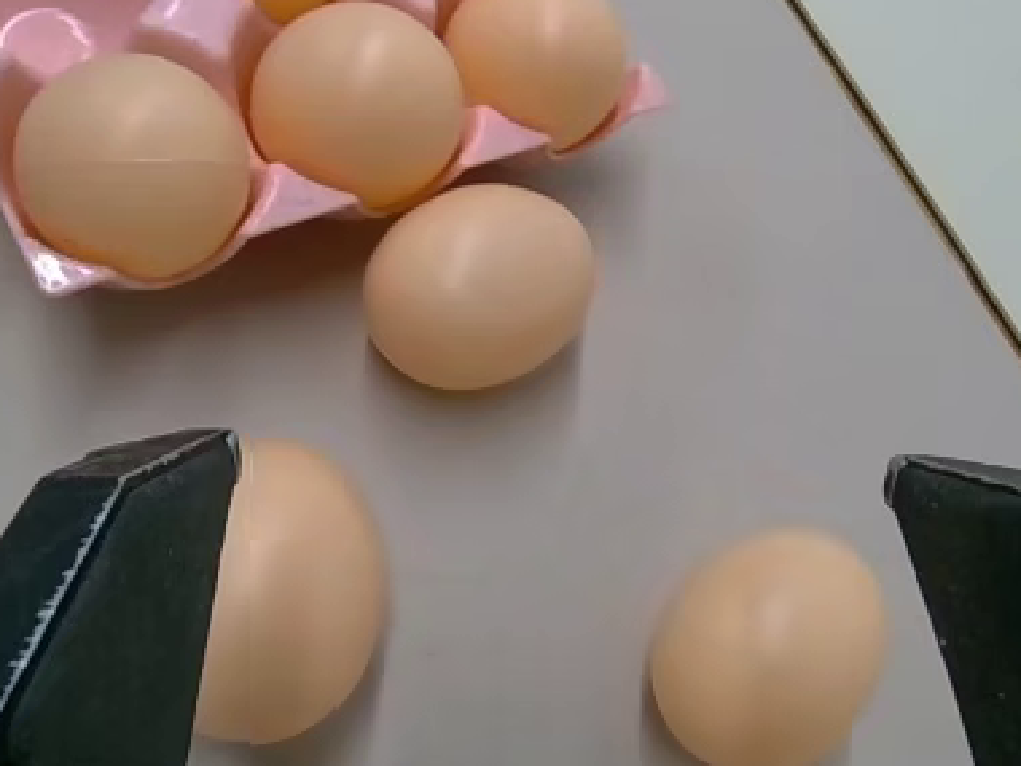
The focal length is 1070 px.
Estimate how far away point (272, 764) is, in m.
0.171
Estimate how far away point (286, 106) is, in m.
0.192
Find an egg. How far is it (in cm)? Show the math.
Position in the image: (767, 654)
Edges: (712, 765), (828, 534)
Size in pixels = √((828 − 712)² + (765 − 534)²) = 258 px
Physical size ≈ 4.5 cm
Depth = focal length × physical size ÷ size in pixels = 1070 × 4.5 ÷ 258 = 18.7 cm
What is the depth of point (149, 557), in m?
0.077
